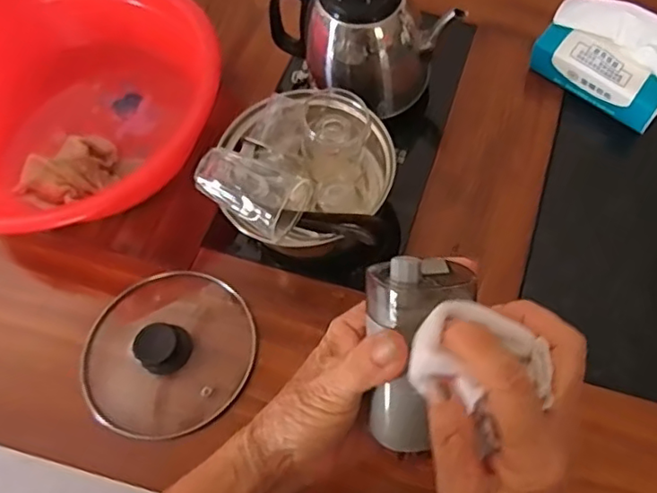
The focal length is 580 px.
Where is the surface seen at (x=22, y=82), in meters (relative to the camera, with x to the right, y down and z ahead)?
(-0.327, -0.184, 0.725)

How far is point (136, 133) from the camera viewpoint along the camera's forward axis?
68.2 centimetres

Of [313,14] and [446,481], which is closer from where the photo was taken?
[446,481]

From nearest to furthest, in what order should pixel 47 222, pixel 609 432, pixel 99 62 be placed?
pixel 609 432, pixel 47 222, pixel 99 62

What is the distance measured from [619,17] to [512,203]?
0.776 feet

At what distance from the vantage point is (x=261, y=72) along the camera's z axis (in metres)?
0.713

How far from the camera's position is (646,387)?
0.510 metres

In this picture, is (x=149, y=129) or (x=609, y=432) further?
(x=149, y=129)

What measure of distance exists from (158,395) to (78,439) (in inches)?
3.50

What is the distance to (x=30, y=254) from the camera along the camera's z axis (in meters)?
0.646

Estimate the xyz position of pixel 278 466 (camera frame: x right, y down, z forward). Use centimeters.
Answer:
(-2.3, 11.5, 31.8)

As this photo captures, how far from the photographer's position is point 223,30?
735 mm

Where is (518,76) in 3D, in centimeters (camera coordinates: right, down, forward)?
(22.6, -20.2, 65.1)

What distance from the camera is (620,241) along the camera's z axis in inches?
22.19

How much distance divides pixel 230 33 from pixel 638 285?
0.554 meters

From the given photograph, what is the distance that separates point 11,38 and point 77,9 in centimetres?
7.2

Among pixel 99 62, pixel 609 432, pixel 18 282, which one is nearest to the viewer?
pixel 609 432

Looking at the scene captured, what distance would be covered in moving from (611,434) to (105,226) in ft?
1.767

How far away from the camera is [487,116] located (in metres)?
0.633

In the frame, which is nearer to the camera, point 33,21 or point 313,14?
point 313,14

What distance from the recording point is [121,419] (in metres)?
0.639

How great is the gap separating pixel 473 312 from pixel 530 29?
544mm

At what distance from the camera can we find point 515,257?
0.567m
